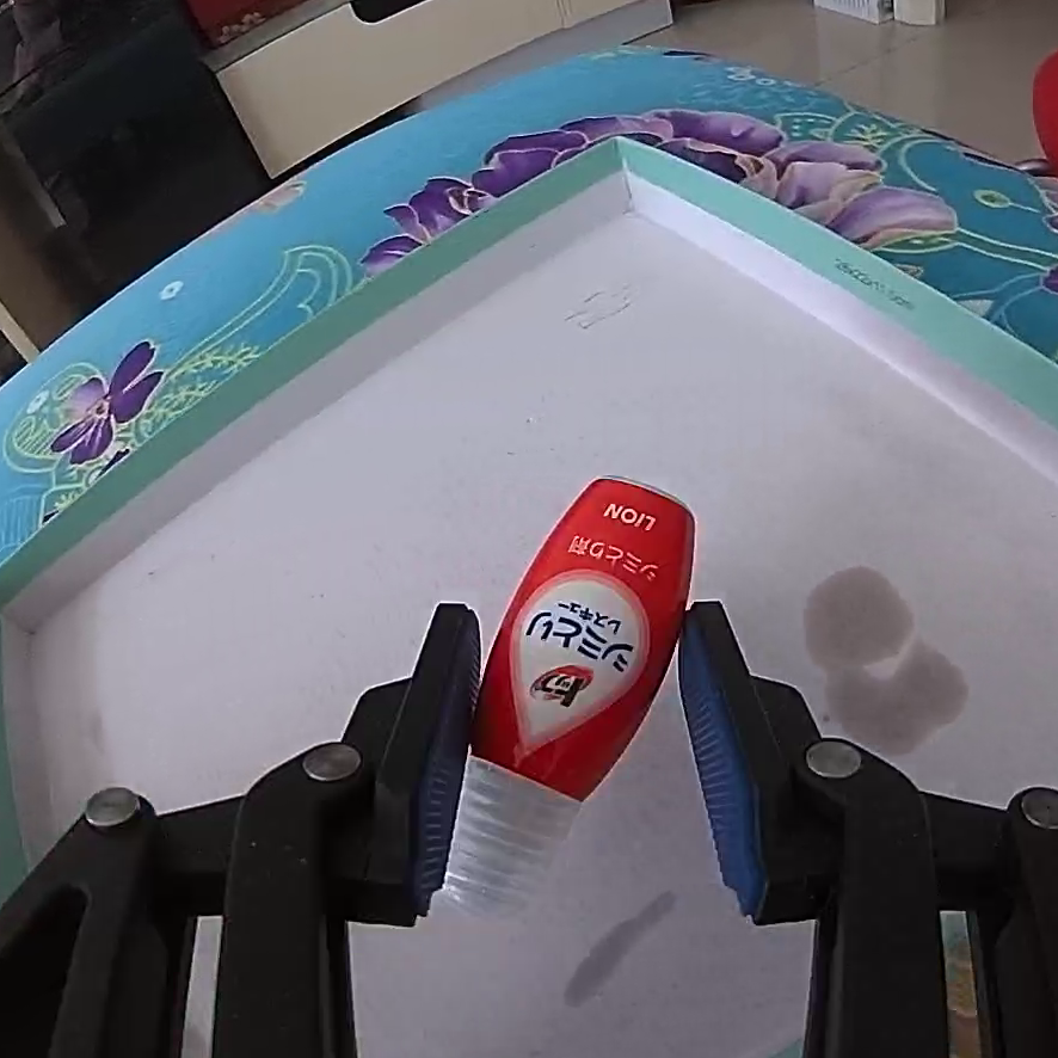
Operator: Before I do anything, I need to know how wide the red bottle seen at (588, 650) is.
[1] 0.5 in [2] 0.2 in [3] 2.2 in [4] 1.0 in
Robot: 4
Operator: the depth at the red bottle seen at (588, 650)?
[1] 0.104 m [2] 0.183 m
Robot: 1
